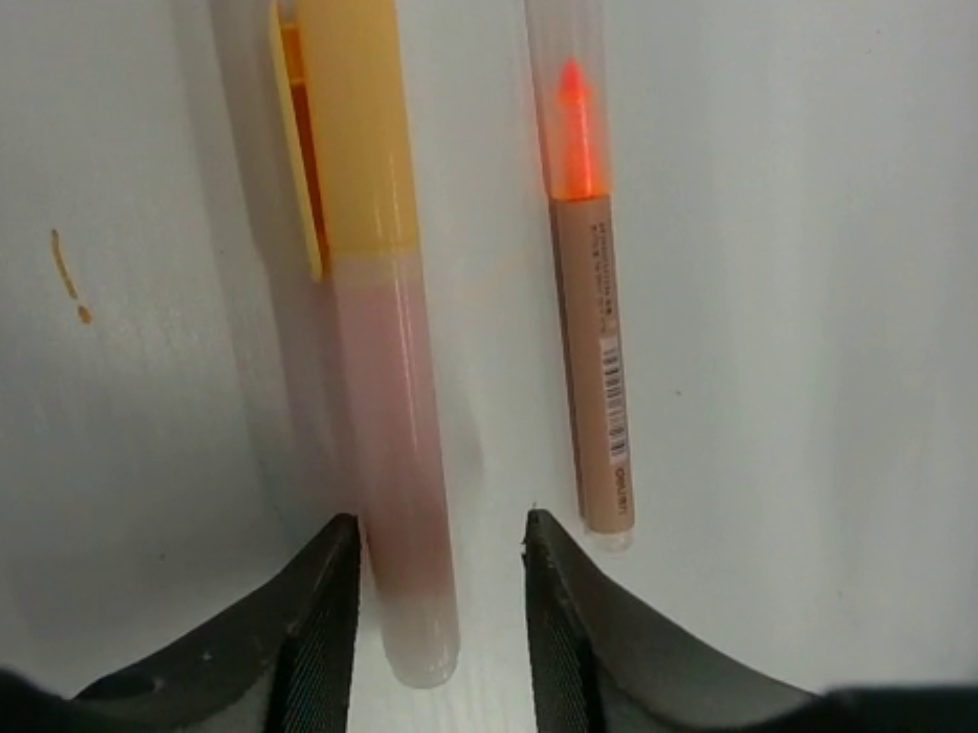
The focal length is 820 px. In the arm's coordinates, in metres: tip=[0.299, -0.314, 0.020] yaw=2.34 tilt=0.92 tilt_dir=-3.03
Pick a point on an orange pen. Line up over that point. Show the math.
Orange pen: at (562, 13)
Going straight down, the gripper lands at: (436, 529)
Offset right in the image: about 0.038 m
Offset up in the image: about 0.095 m
Image right, in the arm's axes = (cos(yaw), sin(yaw)) = (cos(2.34), sin(2.34)) = (-0.696, 0.718)
Image up, in the arm's axes = (-sin(yaw), cos(yaw)) = (-0.718, -0.696)
Move = offset right * image right + offset up * image up = 0.038 * (-0.696, 0.718) + 0.095 * (-0.718, -0.696) = (-0.095, -0.039) m
Target = tip + move = (0.299, -0.314) + (-0.095, -0.039) = (0.204, -0.353) m
Length of the move = sqrt((-0.095)^2 + (-0.039)^2) = 0.103 m
Already lined up (within 0.02 m)? 0.103 >= 0.02, so no
